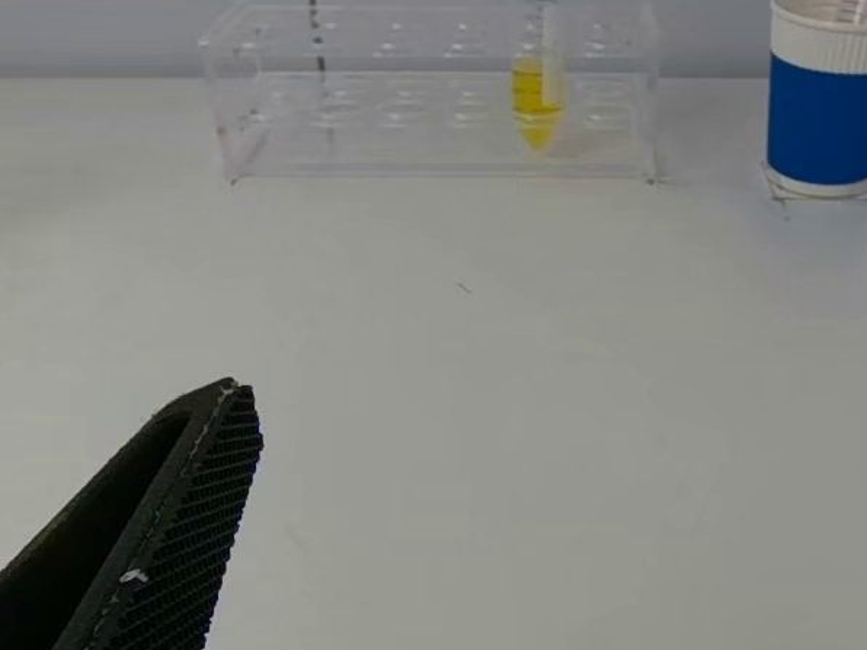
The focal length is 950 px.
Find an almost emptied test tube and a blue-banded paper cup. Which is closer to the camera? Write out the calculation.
Almost emptied test tube: pixel (531, 98), depth ≈ 50.1 cm
Blue-banded paper cup: pixel (842, 61), depth ≈ 45.0 cm
Depths: 45.0 < 50.1
Closer to the camera: blue-banded paper cup
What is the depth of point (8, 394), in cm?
36.5
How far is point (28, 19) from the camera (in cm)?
64.7
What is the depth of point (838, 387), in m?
0.370
